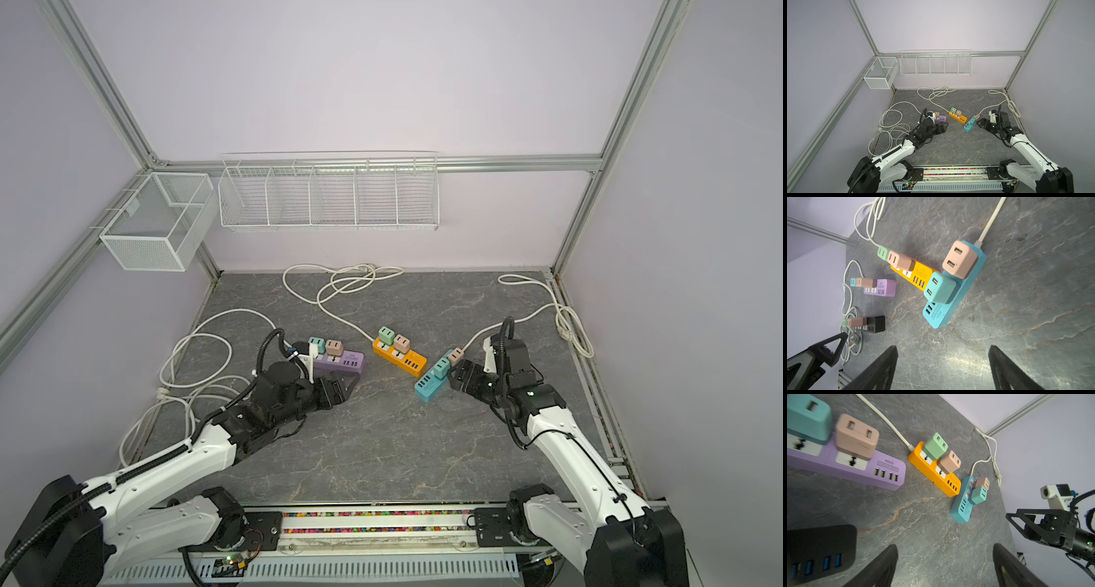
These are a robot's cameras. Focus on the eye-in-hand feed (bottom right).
**Question:** from the fingertips, is the purple strip at (861, 472) under 8.3 centimetres away
**Answer:** no

**Question:** How far off is the black strip at (820, 544) from the hand's fingertips? I need it in centimeters.
**Answer:** 13.6 centimetres

